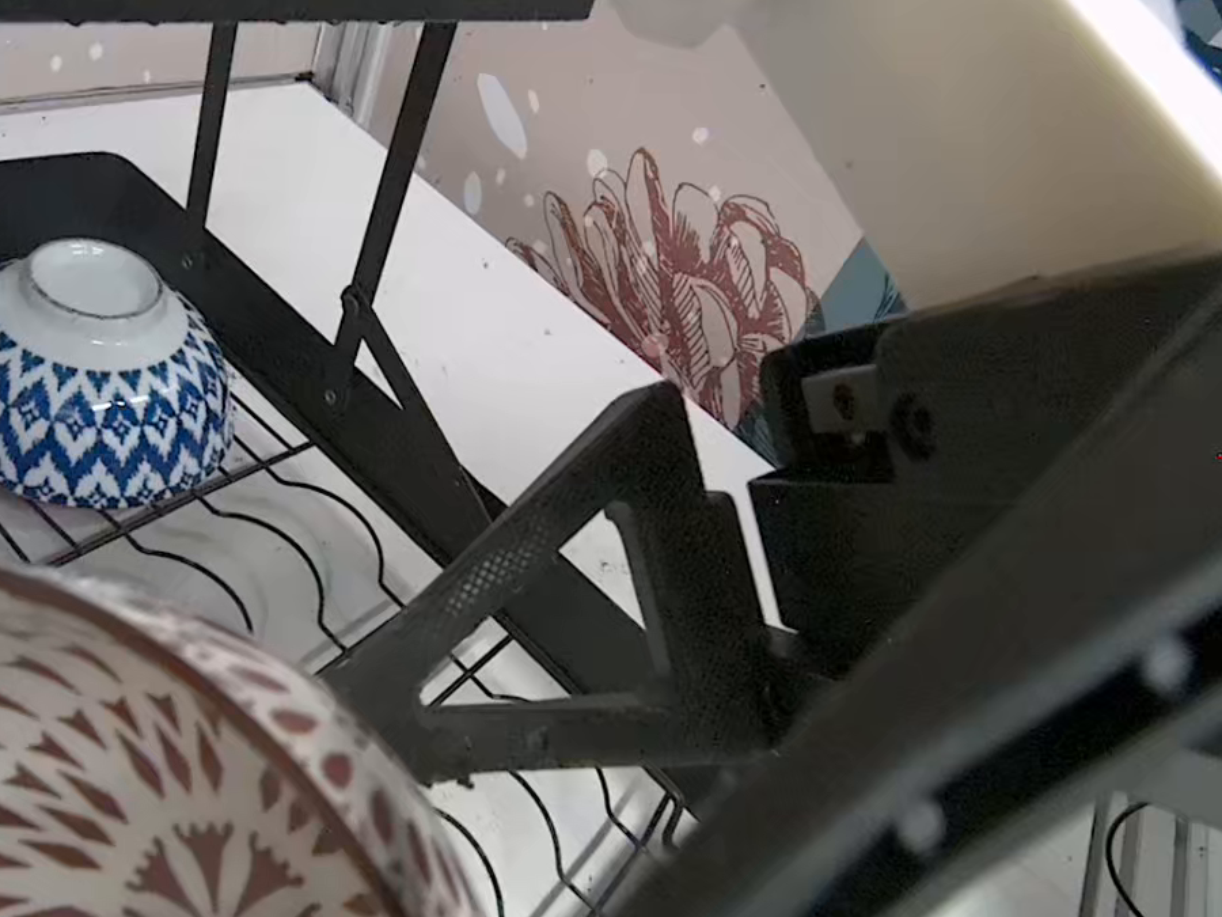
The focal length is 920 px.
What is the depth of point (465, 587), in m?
0.15
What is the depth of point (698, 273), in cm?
66.9
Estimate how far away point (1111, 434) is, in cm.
6.0
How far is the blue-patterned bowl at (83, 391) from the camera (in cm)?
33.9
